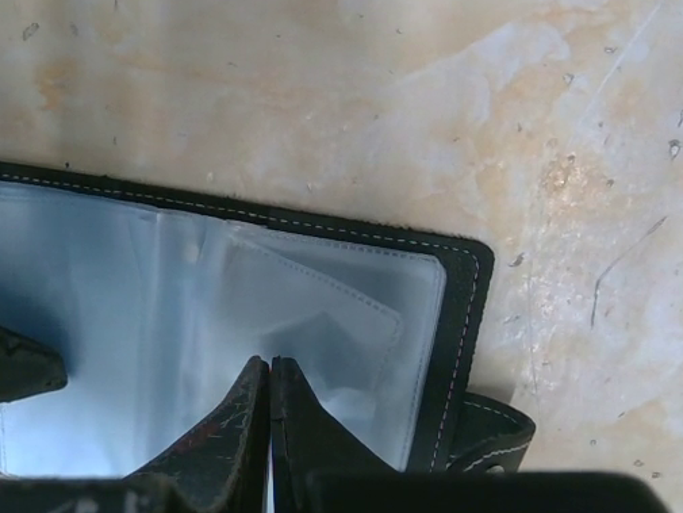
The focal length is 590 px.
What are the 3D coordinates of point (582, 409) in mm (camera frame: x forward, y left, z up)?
(158, -63, -41)

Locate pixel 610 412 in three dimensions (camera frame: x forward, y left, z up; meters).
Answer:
(0.157, -0.070, -0.041)

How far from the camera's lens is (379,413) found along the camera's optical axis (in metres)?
0.160

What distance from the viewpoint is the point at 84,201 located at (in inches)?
6.19

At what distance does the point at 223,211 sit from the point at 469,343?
0.242ft

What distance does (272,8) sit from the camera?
0.483ft

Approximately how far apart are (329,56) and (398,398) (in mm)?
91

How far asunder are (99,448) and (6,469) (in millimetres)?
37

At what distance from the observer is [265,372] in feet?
0.426

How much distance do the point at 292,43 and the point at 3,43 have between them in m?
0.082

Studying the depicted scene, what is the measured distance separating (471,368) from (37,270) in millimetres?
125

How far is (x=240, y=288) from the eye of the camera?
159 millimetres

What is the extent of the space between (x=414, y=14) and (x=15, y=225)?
0.399 ft

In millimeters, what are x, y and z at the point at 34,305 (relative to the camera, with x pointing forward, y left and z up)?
(164, 90, -14)

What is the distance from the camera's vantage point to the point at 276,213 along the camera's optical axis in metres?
0.156

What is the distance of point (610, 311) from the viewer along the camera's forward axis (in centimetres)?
15.2

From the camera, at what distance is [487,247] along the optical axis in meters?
0.152

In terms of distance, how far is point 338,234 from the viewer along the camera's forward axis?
154mm
